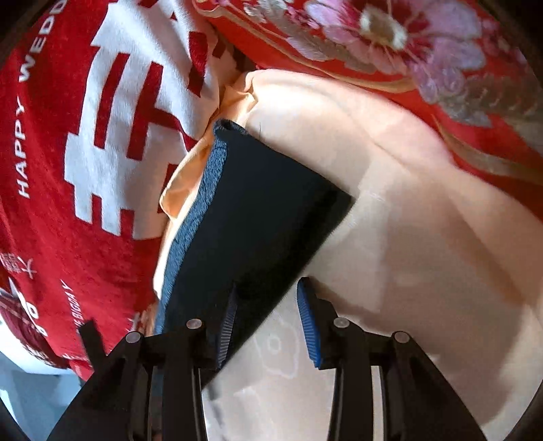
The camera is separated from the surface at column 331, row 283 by 11.4 cm.
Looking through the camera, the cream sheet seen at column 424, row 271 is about 7.6 cm away.
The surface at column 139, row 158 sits 20.3 cm from the camera.
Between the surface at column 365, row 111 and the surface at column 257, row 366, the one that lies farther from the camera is the surface at column 257, row 366.
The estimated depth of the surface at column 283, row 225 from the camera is 13.0 cm.
